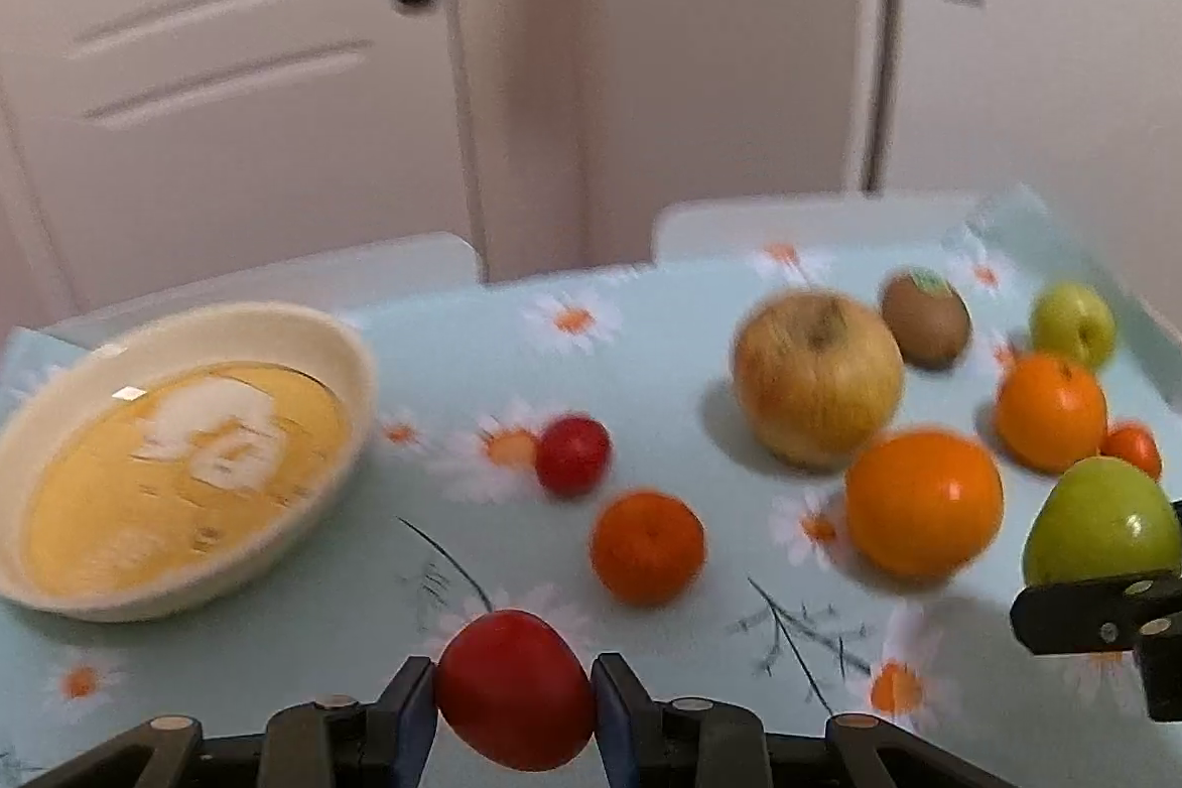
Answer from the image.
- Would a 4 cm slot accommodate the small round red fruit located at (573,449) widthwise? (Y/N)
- Y
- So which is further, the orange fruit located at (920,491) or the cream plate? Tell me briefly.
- The cream plate is more distant.
